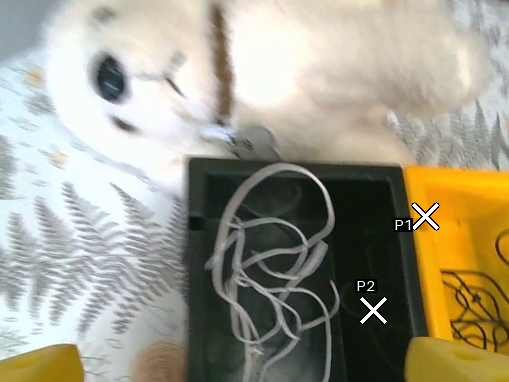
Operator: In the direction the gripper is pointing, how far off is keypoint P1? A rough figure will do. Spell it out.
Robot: Four inches.
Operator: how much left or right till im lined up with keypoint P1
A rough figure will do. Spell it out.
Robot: Right four inches.
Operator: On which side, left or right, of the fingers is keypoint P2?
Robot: Right.
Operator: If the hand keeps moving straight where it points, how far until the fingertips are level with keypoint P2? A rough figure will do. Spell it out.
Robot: Four inches.
